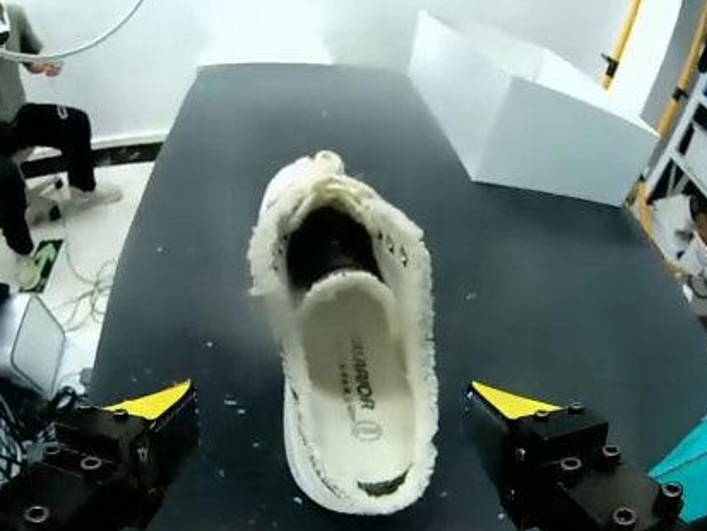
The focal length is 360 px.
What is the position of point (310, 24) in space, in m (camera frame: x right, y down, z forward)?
(-0.166, -0.996, 1.254)

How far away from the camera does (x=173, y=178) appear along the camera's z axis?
0.336m

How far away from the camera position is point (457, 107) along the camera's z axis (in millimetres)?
445

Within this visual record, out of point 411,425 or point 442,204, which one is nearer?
point 411,425

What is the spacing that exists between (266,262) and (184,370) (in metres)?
0.114

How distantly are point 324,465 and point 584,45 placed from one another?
2080 mm

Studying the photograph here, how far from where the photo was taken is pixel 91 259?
3.653 ft

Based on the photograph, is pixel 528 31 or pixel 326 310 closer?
pixel 326 310

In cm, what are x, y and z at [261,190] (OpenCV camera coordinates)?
(-9.0, -7.3, 33.9)

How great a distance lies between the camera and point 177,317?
9.24 inches

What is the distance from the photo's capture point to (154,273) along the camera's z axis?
256 millimetres

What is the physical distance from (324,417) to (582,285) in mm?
302

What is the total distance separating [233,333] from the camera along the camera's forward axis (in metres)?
0.235

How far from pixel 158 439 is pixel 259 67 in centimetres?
66.4

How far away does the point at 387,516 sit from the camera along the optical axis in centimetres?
17.0

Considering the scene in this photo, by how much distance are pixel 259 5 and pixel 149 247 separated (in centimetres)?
137.1

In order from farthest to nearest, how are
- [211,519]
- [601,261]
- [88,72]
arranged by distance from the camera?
[88,72]
[601,261]
[211,519]

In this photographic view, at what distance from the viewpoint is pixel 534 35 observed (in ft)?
4.306

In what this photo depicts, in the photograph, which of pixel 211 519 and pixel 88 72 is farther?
pixel 88 72

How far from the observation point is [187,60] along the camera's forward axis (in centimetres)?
126.6

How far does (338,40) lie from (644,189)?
1.722 meters

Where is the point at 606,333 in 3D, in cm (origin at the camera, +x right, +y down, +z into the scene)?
(24.8, 6.6, 28.6)

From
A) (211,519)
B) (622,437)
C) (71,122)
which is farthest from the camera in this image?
(71,122)
